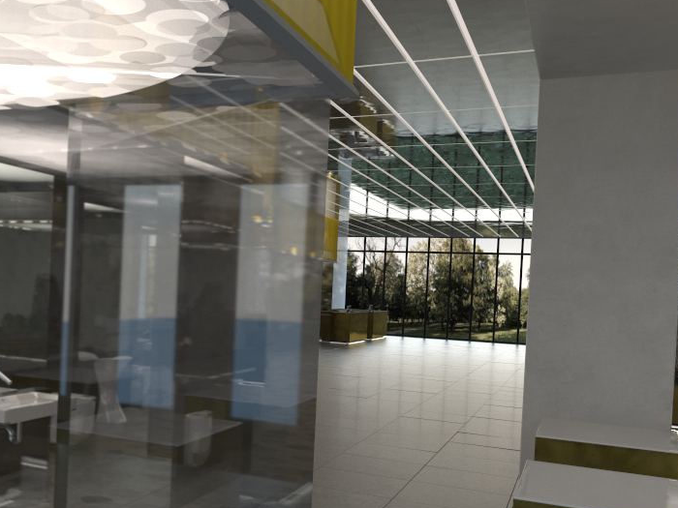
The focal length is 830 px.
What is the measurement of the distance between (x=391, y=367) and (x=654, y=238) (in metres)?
18.4

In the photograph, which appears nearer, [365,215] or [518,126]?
[518,126]

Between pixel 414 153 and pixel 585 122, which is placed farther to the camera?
pixel 414 153

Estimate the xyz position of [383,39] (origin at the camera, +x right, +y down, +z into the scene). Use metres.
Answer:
(0.53, -2.87, 11.95)

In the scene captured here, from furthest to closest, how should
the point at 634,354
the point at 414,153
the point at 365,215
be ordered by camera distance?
the point at 365,215 > the point at 414,153 > the point at 634,354

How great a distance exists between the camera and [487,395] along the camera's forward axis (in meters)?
23.0

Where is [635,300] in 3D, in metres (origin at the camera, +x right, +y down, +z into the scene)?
(3.50, 0.61, 11.78)

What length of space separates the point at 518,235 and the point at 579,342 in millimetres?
37644

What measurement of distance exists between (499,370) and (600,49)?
2173cm

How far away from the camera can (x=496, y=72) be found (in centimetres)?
1389

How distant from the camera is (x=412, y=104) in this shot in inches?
634

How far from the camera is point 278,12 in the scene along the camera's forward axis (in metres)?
4.57

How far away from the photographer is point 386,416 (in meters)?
17.6

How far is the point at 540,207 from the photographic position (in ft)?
39.7

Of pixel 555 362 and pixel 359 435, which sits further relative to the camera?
pixel 359 435

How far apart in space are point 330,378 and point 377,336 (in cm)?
2357

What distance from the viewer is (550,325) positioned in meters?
12.0

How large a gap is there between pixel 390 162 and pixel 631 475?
53.2ft

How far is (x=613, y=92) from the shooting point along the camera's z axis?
12.0 meters

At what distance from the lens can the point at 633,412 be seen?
11.7m

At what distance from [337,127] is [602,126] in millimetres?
7006

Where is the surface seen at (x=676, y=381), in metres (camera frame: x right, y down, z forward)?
(6.63, 2.70, 19.73)

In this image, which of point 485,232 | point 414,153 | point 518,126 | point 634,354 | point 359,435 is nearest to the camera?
point 634,354
